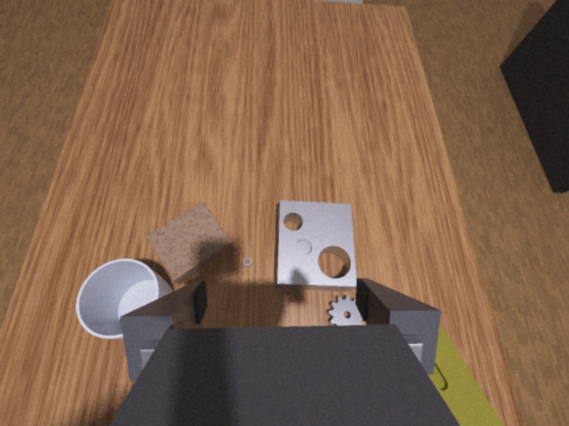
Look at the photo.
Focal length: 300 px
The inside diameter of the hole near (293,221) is 0.024 meters.
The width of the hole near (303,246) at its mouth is 0.020 meters.
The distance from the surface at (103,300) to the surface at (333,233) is 0.254 meters.
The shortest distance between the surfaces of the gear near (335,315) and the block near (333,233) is 0.007 meters.
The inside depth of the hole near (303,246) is 0.007 meters.
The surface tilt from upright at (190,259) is 90°.
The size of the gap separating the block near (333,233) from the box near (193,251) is 0.053 meters.
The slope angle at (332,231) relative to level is 0°.
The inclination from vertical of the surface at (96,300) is 1°.
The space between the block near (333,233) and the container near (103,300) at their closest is 0.111 meters.
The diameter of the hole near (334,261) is 0.039 meters.
